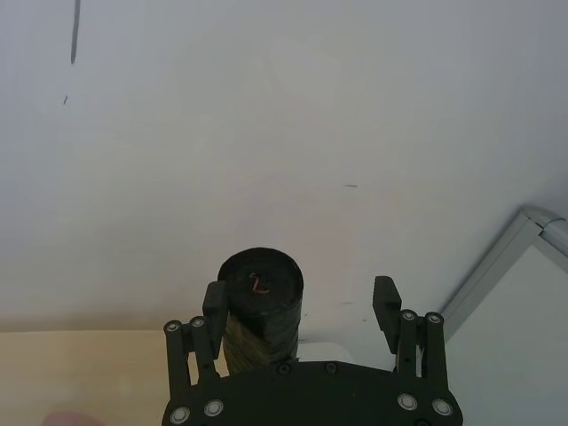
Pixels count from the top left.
Which has the lower depth value, the garbage bag seen at 261,306 or the surface at 354,146? -> the garbage bag seen at 261,306
Find the depth of the surface at 92,262. Measure in m. -> 0.282 meters
Depth reading at the surface at 270,281 in m? -> 0.163 meters
I'm trying to tell which is farther from the camera, the surface at 59,239 or the surface at 148,38. -> the surface at 59,239
Depth of the surface at 493,177 from the viewer in m? -> 0.364 meters
How much distance separates the camera from the surface at 124,65 in m? -> 0.201 meters
